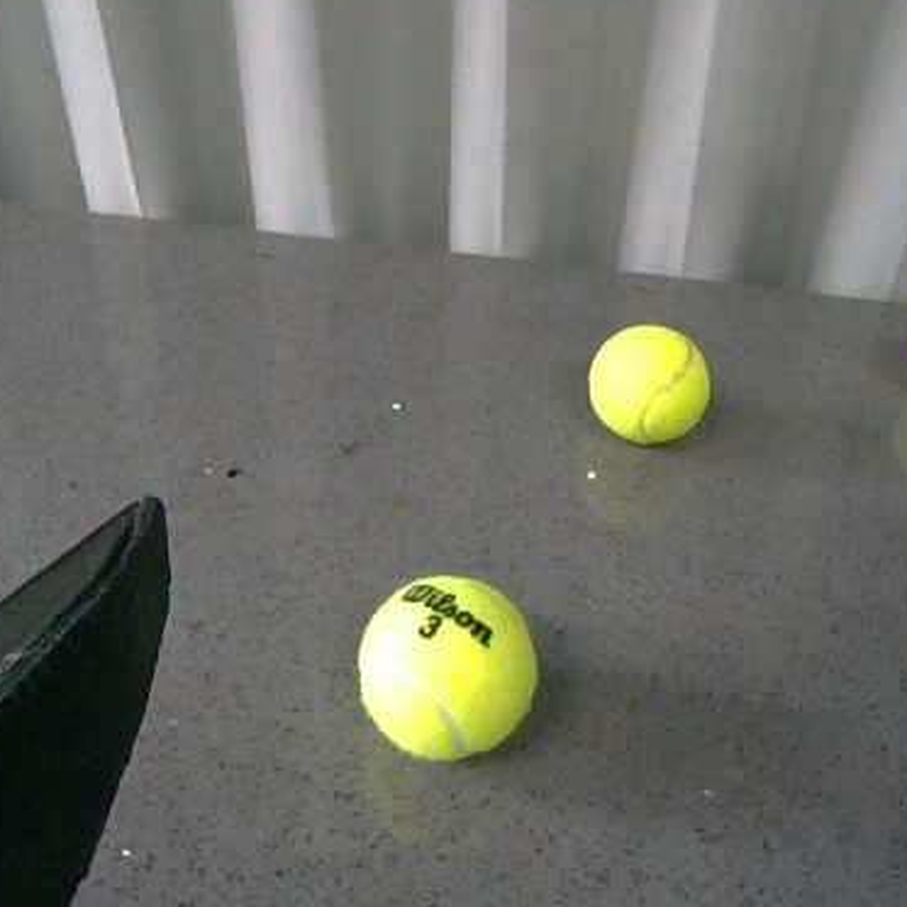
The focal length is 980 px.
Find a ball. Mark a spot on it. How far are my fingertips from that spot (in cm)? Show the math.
Where the fingertips would meet: at (554, 541), depth ≈ 10.2 cm
Ball: at (447, 657), depth ≈ 34.8 cm
Forward = object depth - fingertip depth = 34.8 - 10.2 = 24.6 cm
Right of the fingertips ≈ -1.7 cm
Down from the fingertips ≈ 9.3 cm
Total distance = √(forward² + right² + down²) = √(24.6² + (-1.7)² + 9.3²) = 26.4 cm
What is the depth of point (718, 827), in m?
0.360
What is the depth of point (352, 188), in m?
0.751
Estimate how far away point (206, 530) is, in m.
0.482
